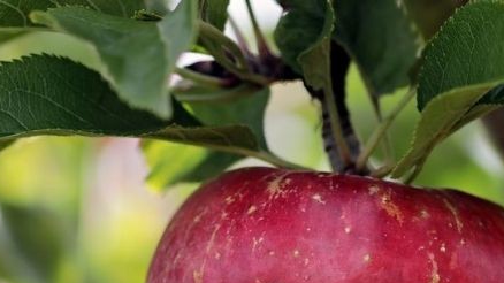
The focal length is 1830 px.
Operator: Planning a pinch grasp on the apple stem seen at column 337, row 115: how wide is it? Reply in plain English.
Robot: My estimate is 6 millimetres.
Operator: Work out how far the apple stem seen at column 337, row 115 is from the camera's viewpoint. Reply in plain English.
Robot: Roughly 378 millimetres.
